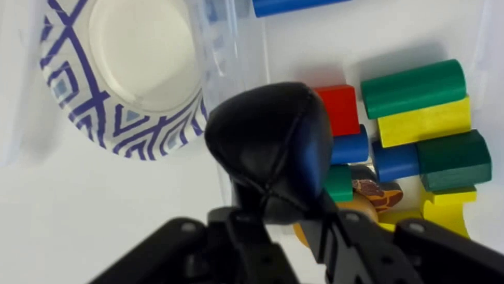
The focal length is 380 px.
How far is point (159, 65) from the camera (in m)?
0.291
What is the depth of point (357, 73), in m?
0.282
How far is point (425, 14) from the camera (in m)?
0.254
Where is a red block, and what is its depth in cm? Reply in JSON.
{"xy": [339, 97], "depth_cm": 27.1}
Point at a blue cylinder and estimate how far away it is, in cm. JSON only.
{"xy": [394, 159], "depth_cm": 29.5}
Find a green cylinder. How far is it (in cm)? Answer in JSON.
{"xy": [424, 86], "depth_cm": 25.6}
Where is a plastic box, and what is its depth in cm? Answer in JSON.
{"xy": [422, 18], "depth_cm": 25.6}
